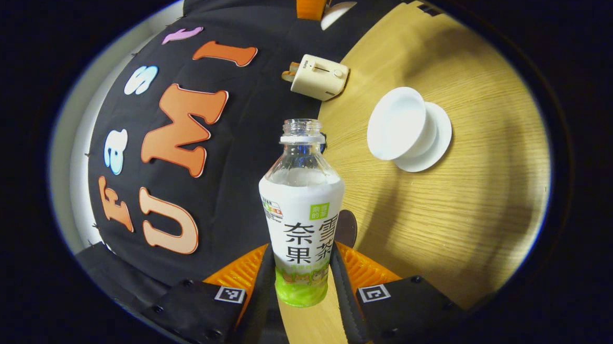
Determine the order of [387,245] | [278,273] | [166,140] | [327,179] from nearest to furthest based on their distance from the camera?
[327,179] < [278,273] < [387,245] < [166,140]

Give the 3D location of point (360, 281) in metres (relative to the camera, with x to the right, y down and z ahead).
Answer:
(0.032, 0.072, 0.074)

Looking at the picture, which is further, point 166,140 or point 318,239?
point 166,140

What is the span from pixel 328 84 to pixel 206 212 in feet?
2.196

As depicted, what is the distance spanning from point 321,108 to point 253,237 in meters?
0.662

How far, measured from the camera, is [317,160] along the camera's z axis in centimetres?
9.8

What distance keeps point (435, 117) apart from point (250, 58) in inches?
28.77

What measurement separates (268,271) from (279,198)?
0.203ft

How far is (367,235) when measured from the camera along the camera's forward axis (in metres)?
0.209

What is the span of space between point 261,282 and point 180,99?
75.5 centimetres

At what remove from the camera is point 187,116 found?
0.493m

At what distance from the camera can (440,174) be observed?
0.129 m

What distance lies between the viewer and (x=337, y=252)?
0.380 ft

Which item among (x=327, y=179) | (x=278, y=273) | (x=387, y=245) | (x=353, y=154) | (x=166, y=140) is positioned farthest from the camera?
(x=166, y=140)

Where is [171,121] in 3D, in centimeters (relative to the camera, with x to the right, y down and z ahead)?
(-53.0, -23.5, 47.3)

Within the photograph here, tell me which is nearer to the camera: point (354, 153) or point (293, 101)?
point (354, 153)

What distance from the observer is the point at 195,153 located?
1.683 ft

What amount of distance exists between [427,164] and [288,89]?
0.630m

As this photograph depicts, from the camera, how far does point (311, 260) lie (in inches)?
3.95

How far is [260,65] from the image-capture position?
0.546 metres

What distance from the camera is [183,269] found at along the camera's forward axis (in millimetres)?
501

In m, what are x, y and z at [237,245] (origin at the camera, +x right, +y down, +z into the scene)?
(-0.278, 0.337, 0.576)

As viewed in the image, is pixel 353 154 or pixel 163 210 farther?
pixel 163 210
